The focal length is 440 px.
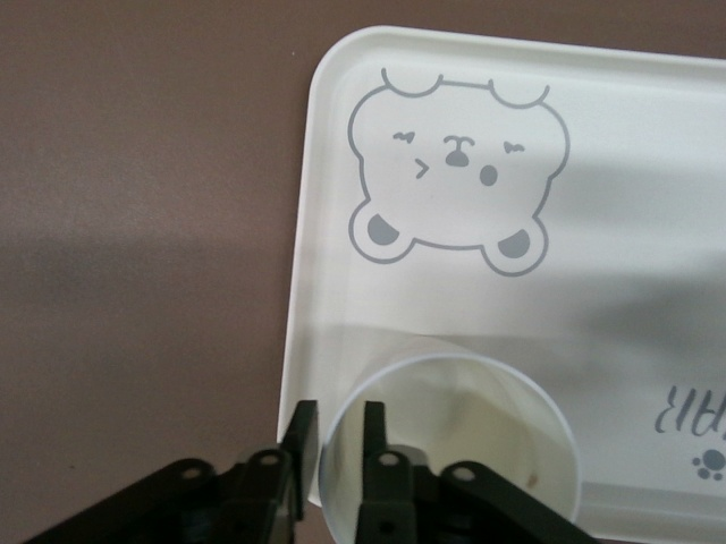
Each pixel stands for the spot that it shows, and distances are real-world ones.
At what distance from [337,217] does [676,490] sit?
0.210 meters

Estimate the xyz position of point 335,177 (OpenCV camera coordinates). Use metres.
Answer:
(-0.015, -0.047, 0.206)

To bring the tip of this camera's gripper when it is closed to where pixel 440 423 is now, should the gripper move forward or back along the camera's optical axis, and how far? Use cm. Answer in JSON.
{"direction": "forward", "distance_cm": 3.6}

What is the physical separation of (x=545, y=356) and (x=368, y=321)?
0.283 ft

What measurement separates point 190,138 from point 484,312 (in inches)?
6.43

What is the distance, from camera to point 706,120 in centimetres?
20.3

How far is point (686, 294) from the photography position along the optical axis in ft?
0.680

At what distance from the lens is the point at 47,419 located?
21.6cm

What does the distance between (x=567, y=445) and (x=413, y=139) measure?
14.2 cm

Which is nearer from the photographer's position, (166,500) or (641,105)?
(166,500)

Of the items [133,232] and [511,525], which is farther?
[133,232]

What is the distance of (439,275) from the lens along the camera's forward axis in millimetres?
208

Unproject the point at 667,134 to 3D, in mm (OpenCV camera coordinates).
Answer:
(141, -67, 204)

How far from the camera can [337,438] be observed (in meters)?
0.150

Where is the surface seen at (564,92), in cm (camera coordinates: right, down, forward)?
(9.2, -8.6, 20.3)

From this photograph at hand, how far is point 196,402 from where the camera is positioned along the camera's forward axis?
0.215 m

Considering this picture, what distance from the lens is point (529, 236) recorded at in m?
0.207

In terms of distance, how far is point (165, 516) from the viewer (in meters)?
0.100

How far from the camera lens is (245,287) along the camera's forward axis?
0.213 metres

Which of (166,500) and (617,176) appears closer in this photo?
(166,500)

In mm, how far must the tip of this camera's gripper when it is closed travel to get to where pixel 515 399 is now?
75

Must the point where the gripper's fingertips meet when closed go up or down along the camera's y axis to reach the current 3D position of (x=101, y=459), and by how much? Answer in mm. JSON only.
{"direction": "down", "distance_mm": 29}

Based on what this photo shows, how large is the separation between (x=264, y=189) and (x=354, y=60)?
0.238 feet

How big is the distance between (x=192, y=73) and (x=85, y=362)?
5.91 inches

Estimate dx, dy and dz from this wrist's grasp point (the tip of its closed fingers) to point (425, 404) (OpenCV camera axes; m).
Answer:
(0.037, -0.004, 0.037)
